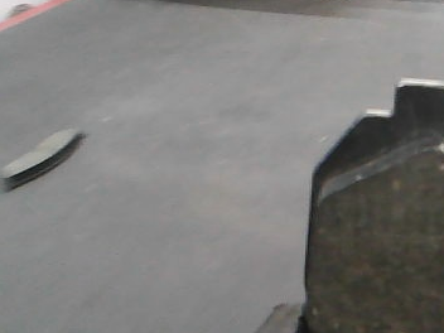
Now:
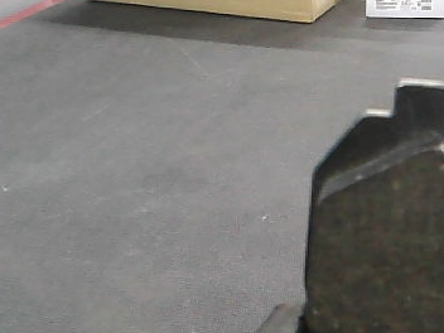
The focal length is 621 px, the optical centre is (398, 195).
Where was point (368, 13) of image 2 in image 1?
out of view
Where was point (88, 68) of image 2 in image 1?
[154, 32]
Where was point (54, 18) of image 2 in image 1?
out of view
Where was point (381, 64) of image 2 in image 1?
[408, 29]
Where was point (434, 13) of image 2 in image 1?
out of view
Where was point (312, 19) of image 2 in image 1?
out of view
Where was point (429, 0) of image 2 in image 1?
out of view
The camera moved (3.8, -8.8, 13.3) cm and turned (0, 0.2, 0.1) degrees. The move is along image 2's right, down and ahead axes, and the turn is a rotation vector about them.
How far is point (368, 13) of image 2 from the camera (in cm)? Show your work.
In image 1: out of view, so can't triangulate
Depth ≈ 107.2 cm
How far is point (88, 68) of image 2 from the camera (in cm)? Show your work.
In image 1: (154, 32)
Lens distortion: small
With the camera's turn undone = (154, 32) rotated by (0, -0.2, -0.1) degrees = (151, 32)
Disparity in x = 151 - 88 = 63 px
Pixels from centre = 151 - 398 = -247 px
Depth = (focal length · move right - pixels from centre · move ahead) / disparity = (621 · 3.8 - (-247) · 13.3) / 63 = (2359.8 - (-3285.1)) / 63 = 5644.9 / 63 = 89.6 cm
